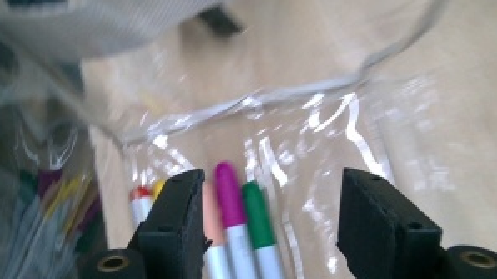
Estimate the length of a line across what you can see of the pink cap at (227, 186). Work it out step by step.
Physical size ≈ 4.6 cm
Edge pixels: (223, 162), (235, 224)
Size in pixels = √((235 − 223)² + (224 − 162)²) = 63 px
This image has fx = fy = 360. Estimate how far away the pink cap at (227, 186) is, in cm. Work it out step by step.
Depth = focal length × physical size ÷ size in pixels = 360 × 4.6 ÷ 63 = 26.3 cm
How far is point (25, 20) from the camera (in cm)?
10.3
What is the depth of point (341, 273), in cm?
25.9
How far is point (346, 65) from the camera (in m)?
0.294
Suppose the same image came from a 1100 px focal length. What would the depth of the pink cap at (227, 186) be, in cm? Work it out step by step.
Depth = focal length × physical size ÷ size in pixels = 1100 × 4.6 ÷ 63 = 80.3 cm
